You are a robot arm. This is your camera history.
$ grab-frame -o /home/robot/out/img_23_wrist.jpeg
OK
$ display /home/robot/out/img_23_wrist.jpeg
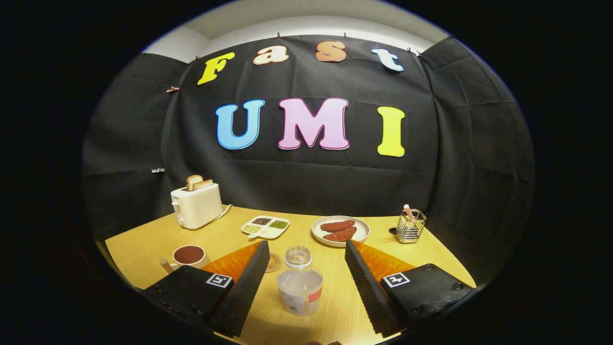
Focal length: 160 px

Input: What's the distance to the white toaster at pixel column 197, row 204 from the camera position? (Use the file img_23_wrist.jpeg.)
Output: 45.9 cm
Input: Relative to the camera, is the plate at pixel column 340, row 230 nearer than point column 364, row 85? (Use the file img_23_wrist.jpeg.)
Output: Yes
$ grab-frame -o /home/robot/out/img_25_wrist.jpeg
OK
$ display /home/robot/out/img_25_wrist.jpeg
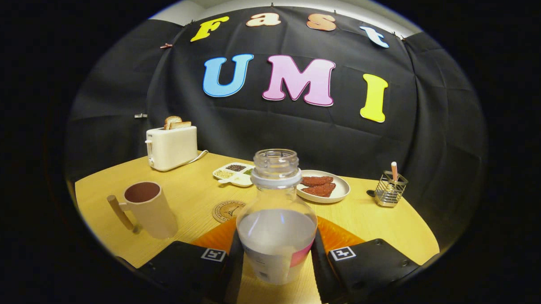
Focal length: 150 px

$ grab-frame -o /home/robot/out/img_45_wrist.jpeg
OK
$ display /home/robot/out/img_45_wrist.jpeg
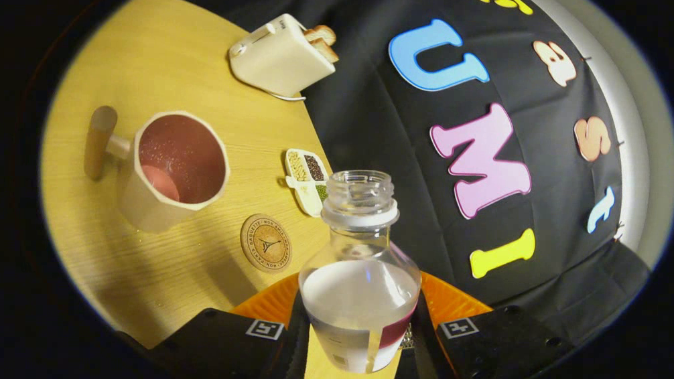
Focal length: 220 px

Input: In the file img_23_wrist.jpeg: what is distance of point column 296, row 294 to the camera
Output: 13.8 cm
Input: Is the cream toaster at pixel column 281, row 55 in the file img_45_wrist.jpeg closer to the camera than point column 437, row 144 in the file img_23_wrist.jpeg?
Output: Yes
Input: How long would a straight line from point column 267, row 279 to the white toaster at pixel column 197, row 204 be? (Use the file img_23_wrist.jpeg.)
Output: 40.7 cm
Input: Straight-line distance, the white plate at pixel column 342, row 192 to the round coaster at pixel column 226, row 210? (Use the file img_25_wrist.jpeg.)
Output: 32.2 cm
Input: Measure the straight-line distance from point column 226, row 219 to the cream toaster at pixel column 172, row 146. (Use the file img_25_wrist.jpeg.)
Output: 37.9 cm
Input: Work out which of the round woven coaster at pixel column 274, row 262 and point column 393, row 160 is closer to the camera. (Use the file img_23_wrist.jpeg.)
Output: The round woven coaster at pixel column 274, row 262
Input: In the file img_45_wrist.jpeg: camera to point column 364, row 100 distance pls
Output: 63.0 cm
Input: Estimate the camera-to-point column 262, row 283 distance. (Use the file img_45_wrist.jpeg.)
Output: 22.8 cm
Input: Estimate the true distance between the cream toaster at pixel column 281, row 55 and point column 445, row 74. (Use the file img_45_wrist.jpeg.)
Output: 52.3 cm
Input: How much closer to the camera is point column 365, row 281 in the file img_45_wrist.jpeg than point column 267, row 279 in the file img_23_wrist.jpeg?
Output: 16.5 cm
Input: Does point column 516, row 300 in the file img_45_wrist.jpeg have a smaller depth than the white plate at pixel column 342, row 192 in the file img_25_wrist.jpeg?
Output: No
